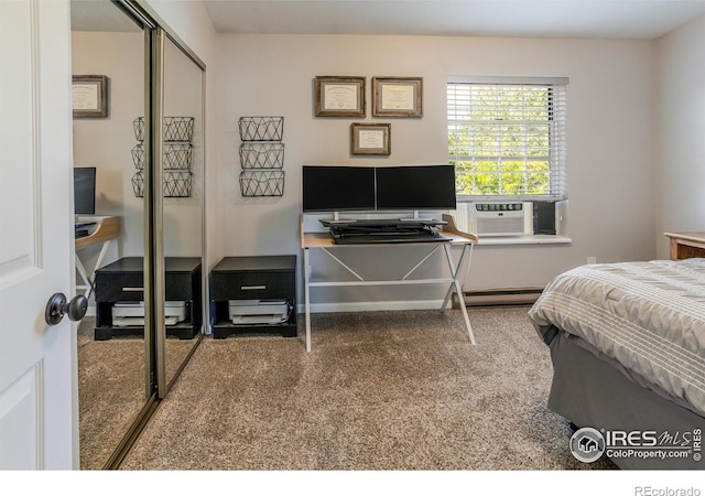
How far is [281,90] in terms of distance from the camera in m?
3.23

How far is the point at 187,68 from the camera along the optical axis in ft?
7.79

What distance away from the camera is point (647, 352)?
1.18 m

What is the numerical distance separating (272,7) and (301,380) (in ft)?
8.31

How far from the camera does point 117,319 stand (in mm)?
1608

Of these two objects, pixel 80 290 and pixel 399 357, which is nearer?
pixel 80 290

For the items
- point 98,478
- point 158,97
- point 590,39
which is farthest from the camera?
point 590,39

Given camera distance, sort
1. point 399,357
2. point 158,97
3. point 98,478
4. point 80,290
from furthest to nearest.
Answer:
point 399,357
point 158,97
point 80,290
point 98,478

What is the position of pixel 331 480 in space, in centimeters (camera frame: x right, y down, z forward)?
(-4, 42, 71)

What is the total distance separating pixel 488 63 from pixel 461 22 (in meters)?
0.48

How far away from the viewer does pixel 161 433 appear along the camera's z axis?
1674 mm

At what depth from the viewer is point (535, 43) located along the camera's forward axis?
11.2 ft

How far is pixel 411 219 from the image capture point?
309 cm

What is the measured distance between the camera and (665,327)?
44.9 inches

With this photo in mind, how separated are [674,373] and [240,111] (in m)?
3.15

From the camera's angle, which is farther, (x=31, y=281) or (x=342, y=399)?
(x=342, y=399)

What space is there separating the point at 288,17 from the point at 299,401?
2674mm

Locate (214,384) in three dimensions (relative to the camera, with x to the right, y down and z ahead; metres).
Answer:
(-0.75, 0.74, 2.12)

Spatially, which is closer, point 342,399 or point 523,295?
point 342,399

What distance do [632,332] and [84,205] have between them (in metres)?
1.82

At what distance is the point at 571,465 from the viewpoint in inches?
56.7

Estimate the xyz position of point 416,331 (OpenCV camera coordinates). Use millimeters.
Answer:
(479, 619, 2922)

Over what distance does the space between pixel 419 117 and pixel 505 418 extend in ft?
7.98
